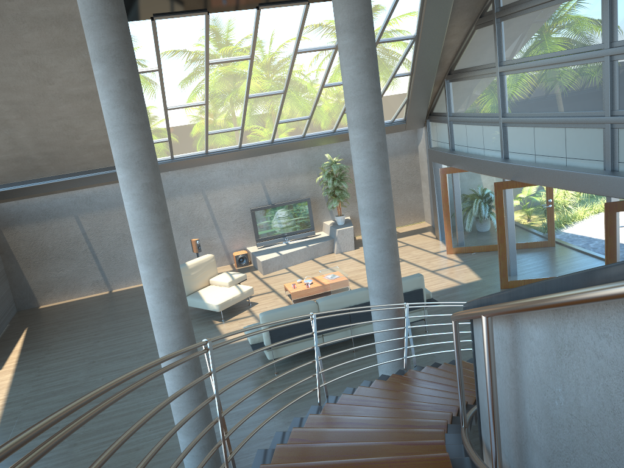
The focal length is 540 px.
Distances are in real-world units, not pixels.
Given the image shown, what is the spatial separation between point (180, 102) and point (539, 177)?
20.7 feet

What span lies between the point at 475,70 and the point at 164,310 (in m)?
7.86

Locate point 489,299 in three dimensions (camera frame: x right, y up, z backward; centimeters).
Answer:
(70, -26, -213)

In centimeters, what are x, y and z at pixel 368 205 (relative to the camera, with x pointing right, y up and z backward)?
(60, 30, -566)

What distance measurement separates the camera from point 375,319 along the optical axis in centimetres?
603

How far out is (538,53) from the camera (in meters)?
8.46

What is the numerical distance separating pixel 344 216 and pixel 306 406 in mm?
7470

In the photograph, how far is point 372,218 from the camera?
5.68 m

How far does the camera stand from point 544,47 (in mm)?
8304

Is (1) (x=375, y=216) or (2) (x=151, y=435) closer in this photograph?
(1) (x=375, y=216)

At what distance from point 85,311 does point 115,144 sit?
8298 millimetres

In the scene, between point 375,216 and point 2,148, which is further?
point 2,148

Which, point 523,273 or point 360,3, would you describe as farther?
point 523,273

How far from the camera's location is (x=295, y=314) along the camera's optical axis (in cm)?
792

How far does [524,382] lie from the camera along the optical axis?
197cm

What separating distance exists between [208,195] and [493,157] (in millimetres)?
6934

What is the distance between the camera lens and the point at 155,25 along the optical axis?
25.2ft

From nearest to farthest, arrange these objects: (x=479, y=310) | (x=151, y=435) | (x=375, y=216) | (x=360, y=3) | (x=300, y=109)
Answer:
1. (x=479, y=310)
2. (x=360, y=3)
3. (x=375, y=216)
4. (x=151, y=435)
5. (x=300, y=109)

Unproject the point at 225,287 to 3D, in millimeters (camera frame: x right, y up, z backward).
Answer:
(-1739, -1075, -10896)

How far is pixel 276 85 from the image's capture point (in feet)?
33.4

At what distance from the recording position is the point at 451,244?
40.0 feet

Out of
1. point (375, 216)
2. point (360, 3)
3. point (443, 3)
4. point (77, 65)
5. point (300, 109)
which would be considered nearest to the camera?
point (360, 3)

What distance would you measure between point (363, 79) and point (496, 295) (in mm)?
3759
